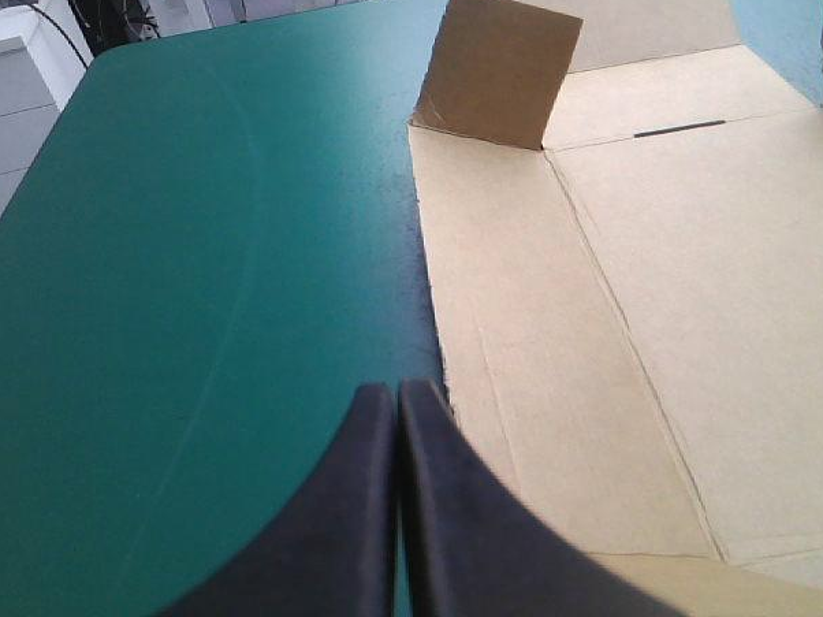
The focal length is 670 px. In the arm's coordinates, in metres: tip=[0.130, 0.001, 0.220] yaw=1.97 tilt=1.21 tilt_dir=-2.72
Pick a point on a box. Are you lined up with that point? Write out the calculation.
Box: at (637, 304)
Where the gripper would land if lowered vertically: below the picture
Gap right in the picture ~ 0.117 m
Gap up in the picture ~ 0.174 m
Picture right, in the arm's axes = (cos(yaw), sin(yaw)) = (cos(1.97), sin(1.97)) = (-0.389, 0.921)
Picture up, in the arm's axes = (-sin(yaw), cos(yaw)) = (-0.921, -0.389)
Move = gap right * picture right + gap up * picture up = 0.117 * (-0.389, 0.921) + 0.174 * (-0.921, -0.389) = (-0.206, 0.040) m
Goal = tip + move = (0.130, 0.001) + (-0.206, 0.040) = (-0.076, 0.041) m
Length of the move = sqrt((-0.206)**2 + 0.040**2) = 0.210 m
Lined up (within 0.02 m)? 0.210 >= 0.02, so no
